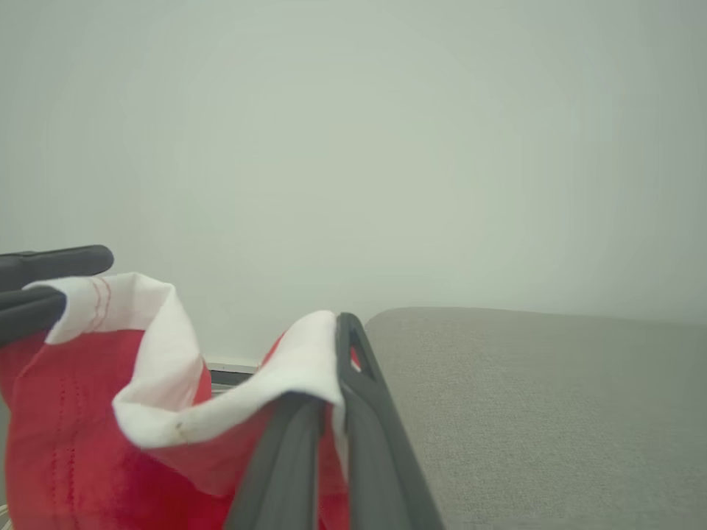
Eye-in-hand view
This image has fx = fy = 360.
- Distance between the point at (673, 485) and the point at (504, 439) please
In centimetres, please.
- 14.6cm
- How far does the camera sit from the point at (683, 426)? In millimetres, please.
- 392mm
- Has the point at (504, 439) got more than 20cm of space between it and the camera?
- yep
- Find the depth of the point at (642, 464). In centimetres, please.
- 34.3cm
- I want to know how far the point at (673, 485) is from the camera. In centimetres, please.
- 32.1cm
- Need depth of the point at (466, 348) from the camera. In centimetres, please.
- 54.3cm
